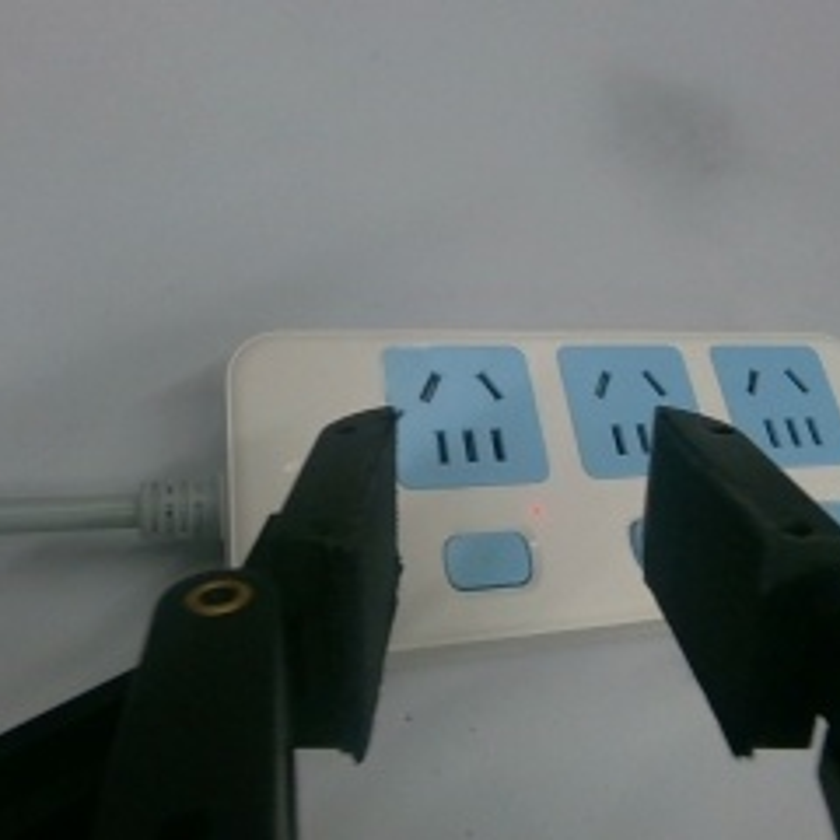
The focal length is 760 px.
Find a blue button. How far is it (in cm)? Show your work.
Position in the image: (488, 558)
Edges: (446, 561), (530, 561)
Size in the image = 530 − 446 = 84 px
True size ≈ 1.8 cm
Distance = focal length × true size / size in the image = 760 × 1.8 / 84 = 16.3 cm
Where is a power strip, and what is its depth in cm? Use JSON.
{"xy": [523, 407], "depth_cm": 17.2}
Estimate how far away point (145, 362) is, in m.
0.189
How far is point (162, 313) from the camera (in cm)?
19.5
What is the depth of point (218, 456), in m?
0.183
